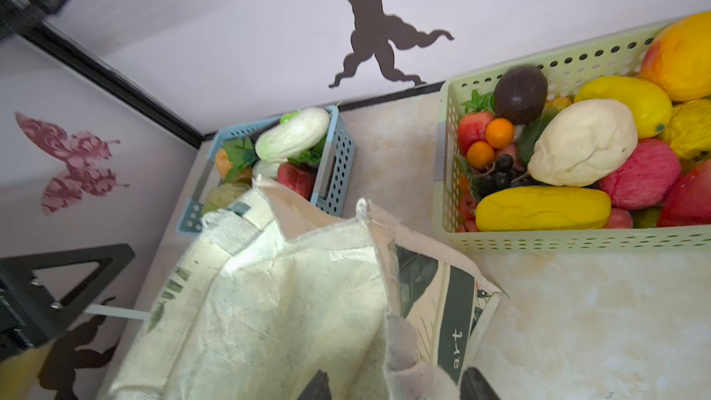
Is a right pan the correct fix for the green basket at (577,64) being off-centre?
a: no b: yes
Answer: b
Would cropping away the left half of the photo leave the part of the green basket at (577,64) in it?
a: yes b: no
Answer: a
